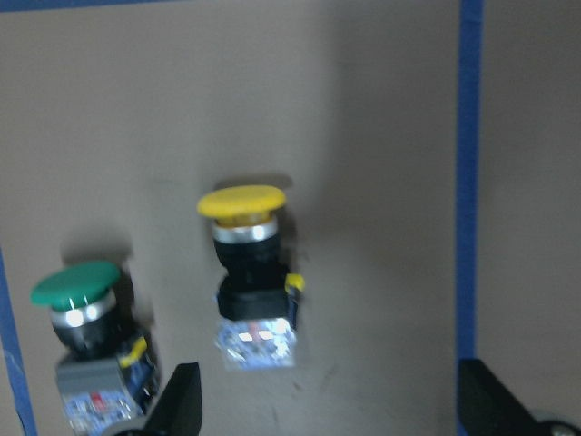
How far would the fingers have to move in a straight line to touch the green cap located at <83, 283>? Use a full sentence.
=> The Euclidean distance from the gripper fingertips to the green cap located at <83, 283> is 11.6cm.
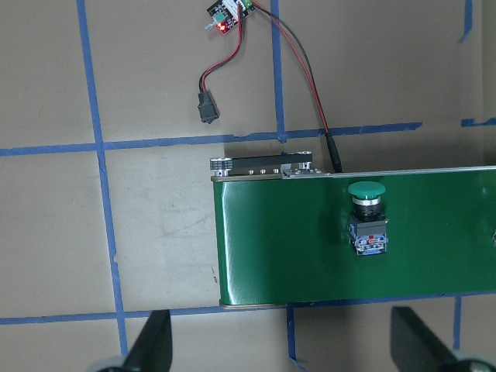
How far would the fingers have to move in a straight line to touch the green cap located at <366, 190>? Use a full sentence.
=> The Euclidean distance from the gripper fingertips to the green cap located at <366, 190> is 26.0cm.
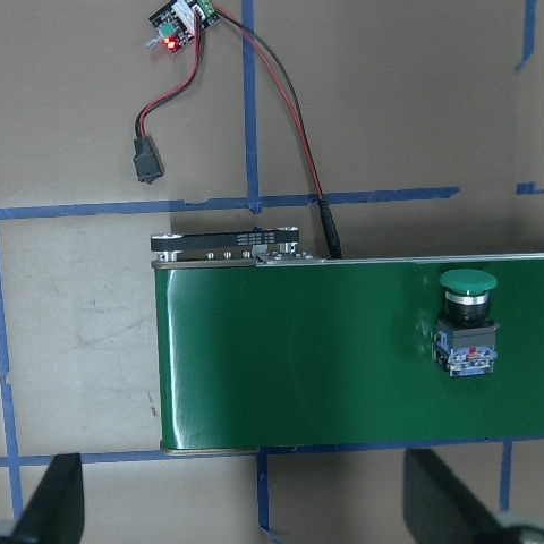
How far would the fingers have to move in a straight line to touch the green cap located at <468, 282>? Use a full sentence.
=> The Euclidean distance from the gripper fingertips to the green cap located at <468, 282> is 30.4cm.
